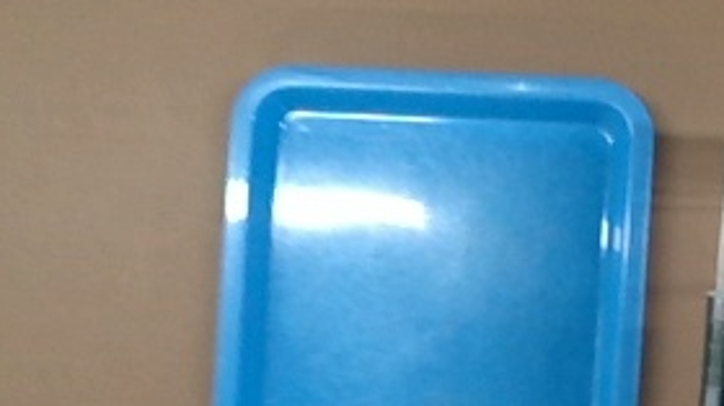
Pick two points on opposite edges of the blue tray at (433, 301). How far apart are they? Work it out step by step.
Real size ≈ 26.3 cm
Edge pixels: (221, 329), (637, 352)
Apparent size = √((637 − 221)² + (352 − 329)²) = 417 px
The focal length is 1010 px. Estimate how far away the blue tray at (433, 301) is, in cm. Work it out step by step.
Depth = focal length × real size ÷ apparent size = 1010 × 26.3 ÷ 417 = 63.7 cm
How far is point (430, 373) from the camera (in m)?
0.646
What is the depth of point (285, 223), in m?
0.654
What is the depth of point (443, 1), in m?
0.642
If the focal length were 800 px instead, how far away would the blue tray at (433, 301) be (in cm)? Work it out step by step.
Depth = focal length × real size ÷ apparent size = 800 × 26.3 ÷ 417 = 50.5 cm
